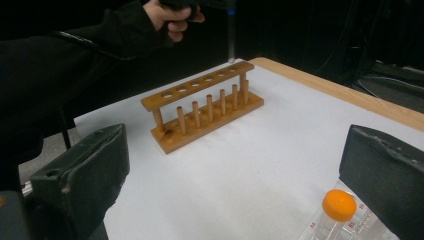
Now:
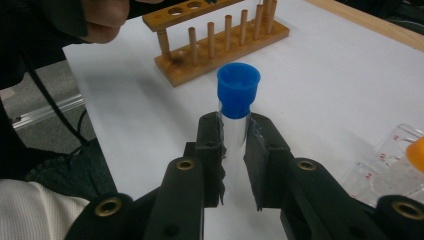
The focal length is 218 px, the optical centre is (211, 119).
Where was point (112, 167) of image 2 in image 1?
[109, 229]
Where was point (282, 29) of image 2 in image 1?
[257, 99]
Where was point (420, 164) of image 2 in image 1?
[329, 212]
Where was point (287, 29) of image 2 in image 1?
[262, 99]
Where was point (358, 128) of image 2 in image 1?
[323, 183]
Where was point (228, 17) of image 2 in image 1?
[209, 96]
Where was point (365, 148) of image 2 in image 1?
hidden
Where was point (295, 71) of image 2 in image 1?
[269, 135]
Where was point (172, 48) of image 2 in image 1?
[165, 121]
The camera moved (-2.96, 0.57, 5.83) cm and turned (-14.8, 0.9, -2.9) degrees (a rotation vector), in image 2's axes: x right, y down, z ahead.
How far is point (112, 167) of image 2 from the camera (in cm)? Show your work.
Same point in image 1: (109, 229)
Lens distortion: small
Without the rotation = (109, 229) rotated by (14.8, -0.9, 2.9) degrees = (110, 161)
Parallax in y = 161 − 167 = -6 px, too small to triangulate
Depth by eye ≈ 24.7 cm
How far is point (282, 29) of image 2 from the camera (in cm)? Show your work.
Same point in image 1: (257, 99)
Lens distortion: small
Without the rotation = (257, 99) rotated by (14.8, -0.9, 2.9) degrees = (258, 42)
Parallax in x = 258 − 282 = -24 px
Pixels from centre = 258 − 211 = 47 px
Depth = (focal length × move right − pixels from centre × move ahead) ÷ parallax = (218 × (-2.96) − 47 × 5.83) ÷ (-24) = (-645.28 − 274.01) ÷ (-24) = -919.29 ÷ (-24) = 38.3 cm
